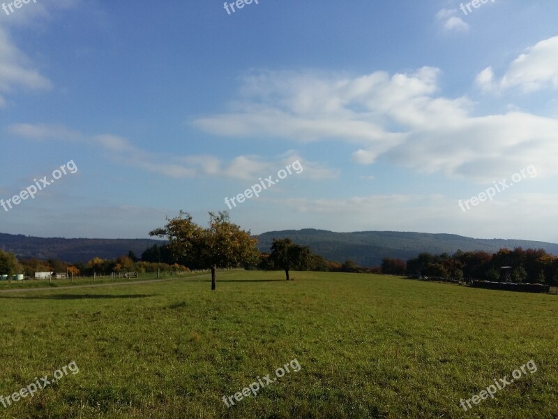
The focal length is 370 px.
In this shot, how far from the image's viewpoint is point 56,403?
9859mm

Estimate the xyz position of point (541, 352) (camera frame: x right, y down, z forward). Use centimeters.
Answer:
(1050, 570, 1485)

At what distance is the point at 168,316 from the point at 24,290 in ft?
138

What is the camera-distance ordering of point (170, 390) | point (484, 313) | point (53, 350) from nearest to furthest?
point (170, 390) < point (53, 350) < point (484, 313)

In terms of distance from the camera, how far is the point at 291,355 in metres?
14.4

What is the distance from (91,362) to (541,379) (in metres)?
14.9

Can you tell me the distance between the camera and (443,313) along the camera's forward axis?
27.1m

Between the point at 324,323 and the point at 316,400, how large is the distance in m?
10.8

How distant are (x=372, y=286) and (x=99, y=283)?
50991 mm

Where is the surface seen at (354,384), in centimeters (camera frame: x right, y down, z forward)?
(227, 524, 1113)

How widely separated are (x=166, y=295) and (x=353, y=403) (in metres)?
29.4

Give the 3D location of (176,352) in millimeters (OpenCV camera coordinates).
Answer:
(-4086, 5665, 14758)

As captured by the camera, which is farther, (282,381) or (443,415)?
(282,381)

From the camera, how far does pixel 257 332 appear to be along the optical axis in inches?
712

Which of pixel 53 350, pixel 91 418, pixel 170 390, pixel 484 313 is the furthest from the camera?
pixel 484 313

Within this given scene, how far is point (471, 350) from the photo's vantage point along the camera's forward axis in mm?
15125

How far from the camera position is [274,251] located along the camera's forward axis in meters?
77.2

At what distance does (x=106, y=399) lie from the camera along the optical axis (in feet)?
33.3

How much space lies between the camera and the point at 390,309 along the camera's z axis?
2850 cm

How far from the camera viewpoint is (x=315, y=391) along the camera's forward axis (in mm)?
10633

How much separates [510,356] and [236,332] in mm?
11485

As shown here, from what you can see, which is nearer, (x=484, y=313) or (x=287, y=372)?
(x=287, y=372)

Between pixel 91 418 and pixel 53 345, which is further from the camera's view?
pixel 53 345
